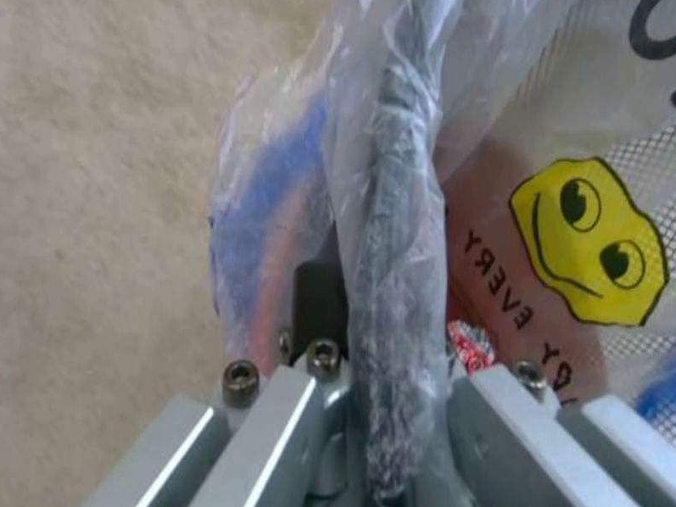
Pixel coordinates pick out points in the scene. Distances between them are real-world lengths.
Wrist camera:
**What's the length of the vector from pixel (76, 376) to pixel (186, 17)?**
about 15.2 inches

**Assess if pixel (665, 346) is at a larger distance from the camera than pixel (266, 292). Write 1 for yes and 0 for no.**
1

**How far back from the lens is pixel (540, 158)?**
about 8.0 inches

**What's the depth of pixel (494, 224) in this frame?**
about 9.1 inches

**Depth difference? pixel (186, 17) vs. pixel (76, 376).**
about 7.3 inches

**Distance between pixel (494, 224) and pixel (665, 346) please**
about 3.3 inches

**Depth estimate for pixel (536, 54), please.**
about 6.1 inches

